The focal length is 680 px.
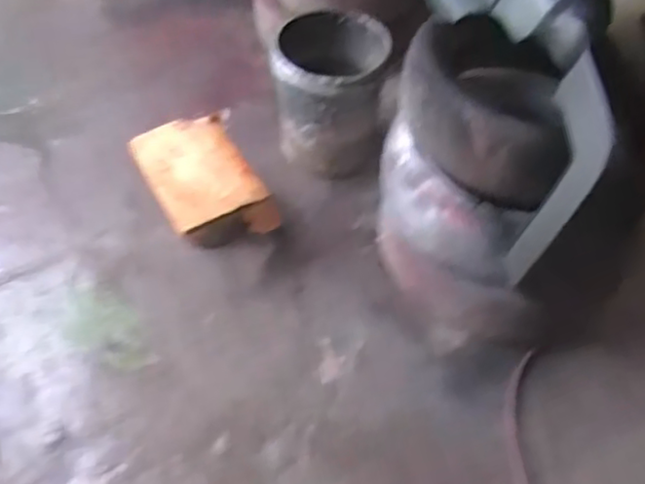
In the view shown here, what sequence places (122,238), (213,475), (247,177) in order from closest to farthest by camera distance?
(213,475)
(247,177)
(122,238)

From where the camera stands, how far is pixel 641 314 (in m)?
1.523

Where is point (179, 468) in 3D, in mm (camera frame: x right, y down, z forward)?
(-301, 478, 1428)

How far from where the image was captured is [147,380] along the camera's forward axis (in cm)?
153.2

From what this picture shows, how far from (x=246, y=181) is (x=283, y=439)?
0.591m

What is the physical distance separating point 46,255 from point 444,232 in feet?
3.337

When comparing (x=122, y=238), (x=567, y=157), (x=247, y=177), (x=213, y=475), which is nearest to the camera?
(x=567, y=157)

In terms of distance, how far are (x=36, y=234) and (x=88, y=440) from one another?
0.611 meters

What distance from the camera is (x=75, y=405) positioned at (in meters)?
1.459

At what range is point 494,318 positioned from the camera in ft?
5.031

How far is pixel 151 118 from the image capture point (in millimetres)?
2024

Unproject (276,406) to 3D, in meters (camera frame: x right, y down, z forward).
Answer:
(-0.102, 0.361, 1.487)

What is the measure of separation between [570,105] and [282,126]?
0.787m

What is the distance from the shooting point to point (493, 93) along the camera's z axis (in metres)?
1.656

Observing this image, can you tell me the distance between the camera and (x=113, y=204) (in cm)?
183.8

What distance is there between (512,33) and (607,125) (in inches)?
10.20

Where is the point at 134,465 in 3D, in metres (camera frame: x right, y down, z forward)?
(-0.394, 0.471, 1.423)

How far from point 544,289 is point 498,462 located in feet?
1.287

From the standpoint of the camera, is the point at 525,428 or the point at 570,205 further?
the point at 525,428

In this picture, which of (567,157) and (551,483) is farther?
(551,483)

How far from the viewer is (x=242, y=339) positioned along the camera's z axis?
1561mm

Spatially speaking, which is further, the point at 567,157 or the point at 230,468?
the point at 230,468

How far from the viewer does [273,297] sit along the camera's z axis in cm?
160.6
